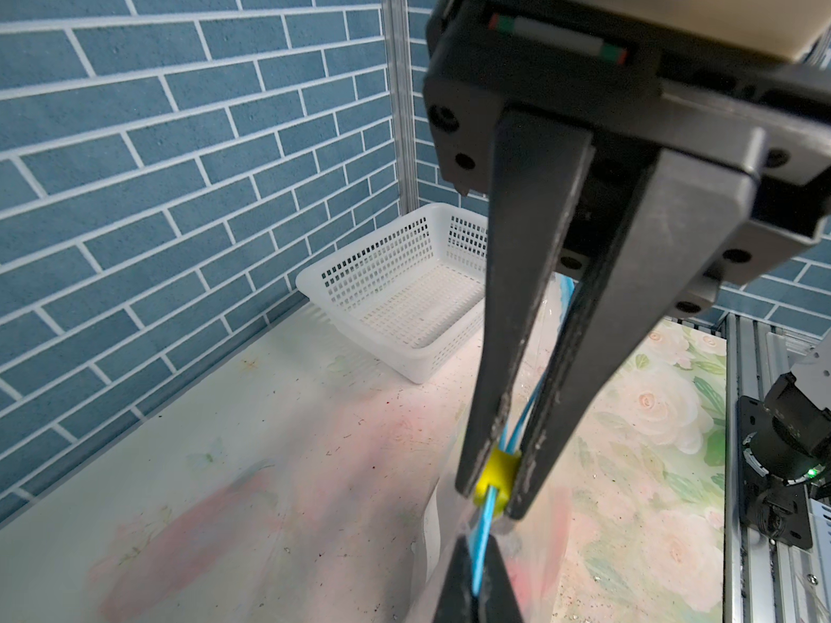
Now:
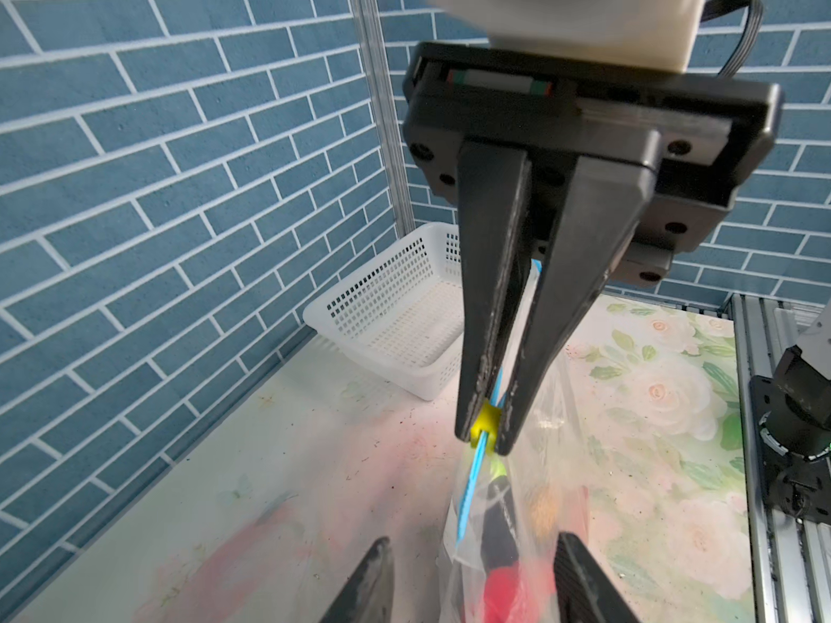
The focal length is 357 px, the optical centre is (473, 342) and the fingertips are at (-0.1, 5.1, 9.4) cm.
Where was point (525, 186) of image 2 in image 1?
[583, 180]
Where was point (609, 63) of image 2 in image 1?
[702, 36]
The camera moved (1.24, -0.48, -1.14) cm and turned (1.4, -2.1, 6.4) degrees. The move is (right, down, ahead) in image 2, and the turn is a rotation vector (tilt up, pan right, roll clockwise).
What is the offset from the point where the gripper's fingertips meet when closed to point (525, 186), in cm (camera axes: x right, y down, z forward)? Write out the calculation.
In image 1: (583, 180)
Lens distortion: small
With the camera's turn undone = (583, 180) rotated by (-1.4, 2.1, -6.4) degrees = (578, 177)
Parallax in x = 578 - 525 = 53 px
Pixels from centre = 578 - 473 = 105 px
Depth = (focal length * move right - pixels from centre * move ahead) / parallax = (357 * 1.24 - 105 * (-1.14)) / 53 = (442.68 - (-119.7)) / 53 = 562.38 / 53 = 10.6 cm
Right of the camera ~ 1.6 cm
Down from the camera ~ -4.3 cm
From the fingertips = (right, down, depth) - fingertips = (1.6, -4.3, 10.6) - (-0.1, 5.1, 9.4) = (1.7, -9.4, 1.2) cm
Between the fingers? no
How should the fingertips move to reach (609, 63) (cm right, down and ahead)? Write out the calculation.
In image 1: (702, 36)
Lens distortion: small
With the camera's turn undone = (702, 36) rotated by (-1.4, 2.1, -6.4) degrees = (680, 20)
Parallax in x = 680 - 609 = 71 px
Pixels from centre = 680 - 473 = 207 px
Depth = (focal length * move right - pixels from centre * move ahead) / parallax = (357 * 1.24 - 207 * (-1.14)) / 71 = (442.68 - (-235.98)) / 71 = 678.66 / 71 = 9.6 cm
Right of the camera ~ 3.7 cm
Down from the camera ~ -7.0 cm
From the fingertips = (right, down, depth) - fingertips = (3.7, -7.0, 9.6) - (-0.1, 5.1, 9.4) = (3.8, -12.1, 0.2) cm
Between the fingers? no
